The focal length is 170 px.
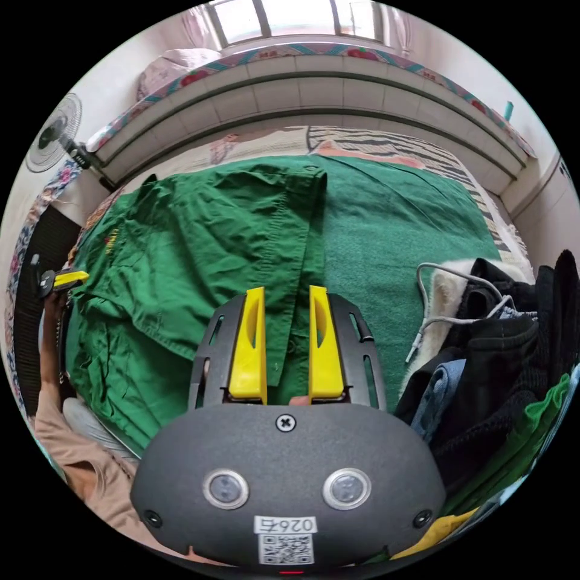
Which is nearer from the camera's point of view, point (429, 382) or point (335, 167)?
point (429, 382)

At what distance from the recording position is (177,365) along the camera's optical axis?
0.253 metres

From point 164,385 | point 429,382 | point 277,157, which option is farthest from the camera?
point 277,157

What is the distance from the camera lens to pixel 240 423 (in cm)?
4.5

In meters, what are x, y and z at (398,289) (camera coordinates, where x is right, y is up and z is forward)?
(0.181, 0.012, 0.256)

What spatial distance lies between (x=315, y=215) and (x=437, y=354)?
1.033 feet

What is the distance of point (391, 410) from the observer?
7.87 inches

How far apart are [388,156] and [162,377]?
31.97 inches

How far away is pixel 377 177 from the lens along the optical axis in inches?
12.52

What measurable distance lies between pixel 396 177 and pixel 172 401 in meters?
0.697

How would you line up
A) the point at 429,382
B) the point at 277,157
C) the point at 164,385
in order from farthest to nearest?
the point at 277,157
the point at 164,385
the point at 429,382

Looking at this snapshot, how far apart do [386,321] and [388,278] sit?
0.074 metres

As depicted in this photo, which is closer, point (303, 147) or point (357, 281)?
point (357, 281)

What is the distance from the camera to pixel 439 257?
0.848 ft

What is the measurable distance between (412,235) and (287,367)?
1.109 feet

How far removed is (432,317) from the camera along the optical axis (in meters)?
0.208

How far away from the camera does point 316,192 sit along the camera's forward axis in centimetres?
30.3

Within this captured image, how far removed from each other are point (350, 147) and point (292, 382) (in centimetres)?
63.9

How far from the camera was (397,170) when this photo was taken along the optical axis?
0.326 metres

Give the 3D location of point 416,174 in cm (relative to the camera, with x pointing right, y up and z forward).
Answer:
(34.0, 33.2, 31.6)

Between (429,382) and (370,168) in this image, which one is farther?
(370,168)

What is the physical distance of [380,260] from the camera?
0.273 m

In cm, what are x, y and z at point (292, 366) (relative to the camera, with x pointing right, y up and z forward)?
(0.2, -10.3, 23.9)
